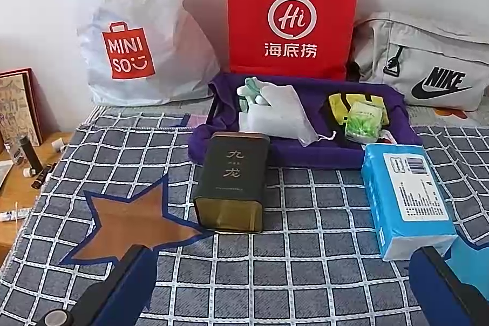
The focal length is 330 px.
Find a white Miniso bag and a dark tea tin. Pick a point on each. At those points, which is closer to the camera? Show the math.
White Miniso bag: at (137, 26), depth ~ 45.2 cm
Dark tea tin: at (231, 181), depth ~ 38.0 cm
Depths: 38.0 < 45.2
Closer: dark tea tin
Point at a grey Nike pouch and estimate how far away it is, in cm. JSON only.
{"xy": [434, 69], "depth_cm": 59.7}
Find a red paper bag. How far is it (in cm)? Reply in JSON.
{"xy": [291, 12], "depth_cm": 54.3}
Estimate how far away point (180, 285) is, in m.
0.336
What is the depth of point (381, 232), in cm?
38.2
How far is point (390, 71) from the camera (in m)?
0.617
